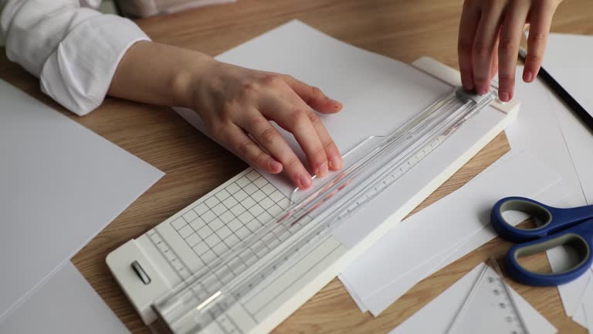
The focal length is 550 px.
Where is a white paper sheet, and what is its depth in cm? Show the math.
Location: (360, 111)
Edges: (259, 37), (442, 172)
Apparent span = sqrt((442 - 259)**2 + (172 - 37)**2) = 227 px
Actual span ~ 21.0 cm
Depth = focal length * actual span / apparent span = 550 * 21.0 / 227 = 50.9 cm
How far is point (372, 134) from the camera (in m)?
0.461
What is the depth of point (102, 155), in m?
0.473
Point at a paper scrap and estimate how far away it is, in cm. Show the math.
Location: (441, 230)
Edges: (356, 291), (540, 162)
Apparent span = sqrt((540 - 356)**2 + (291 - 162)**2) = 225 px
Actual span ~ 16.7 cm
Depth = focal length * actual span / apparent span = 550 * 16.7 / 225 = 40.8 cm
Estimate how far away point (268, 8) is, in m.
0.661
